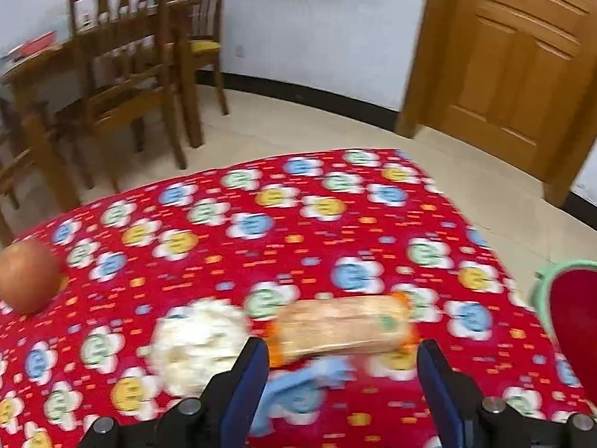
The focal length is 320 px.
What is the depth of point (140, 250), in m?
0.248
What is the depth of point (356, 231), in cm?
29.2
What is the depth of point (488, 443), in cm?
6.4
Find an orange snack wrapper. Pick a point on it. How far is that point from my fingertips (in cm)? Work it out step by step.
Where the fingertips would meet: at (346, 345), depth ≈ 13.1 cm
Orange snack wrapper: at (344, 327), depth ≈ 20.2 cm
Ahead = object depth − fingertip depth = 20.2 − 13.1 = 7.1 cm
Right of the fingertips ≈ -0.1 cm
Down from the fingertips ≈ 0.7 cm
Straight-line distance = √(ahead² + right² + down²) = √(7.1² + (-0.1)² + 0.7²) = 7.1 cm
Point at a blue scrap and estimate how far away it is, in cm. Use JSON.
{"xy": [321, 372], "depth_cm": 18.4}
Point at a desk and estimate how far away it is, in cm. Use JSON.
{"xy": [297, 242], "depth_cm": 27.5}
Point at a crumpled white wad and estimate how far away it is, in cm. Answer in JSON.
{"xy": [195, 342], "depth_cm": 16.0}
